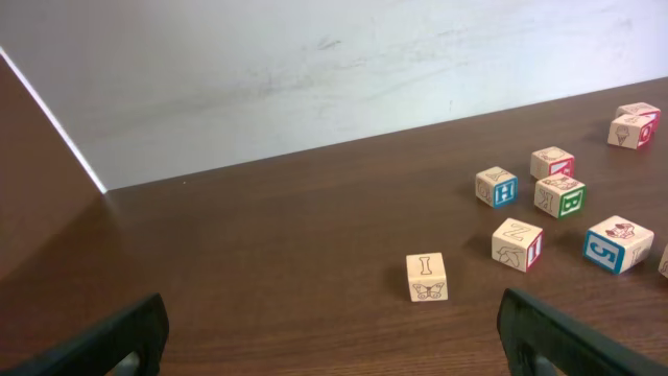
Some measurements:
[request] How far ahead of your fingertips is the bone-picture block at (428, 281), counting only the way the gripper faces? Round it.
[reply] about 14 cm
[request] would 20 cm of forward travel leave the gripper short of the plain-topped block at (553, 161)
Return a boolean.
[reply] true
[request] What lateral offset do the fingertips have to make up to be aligned with the bone-picture block at (428, 281)? Round it.
[reply] 8 cm right
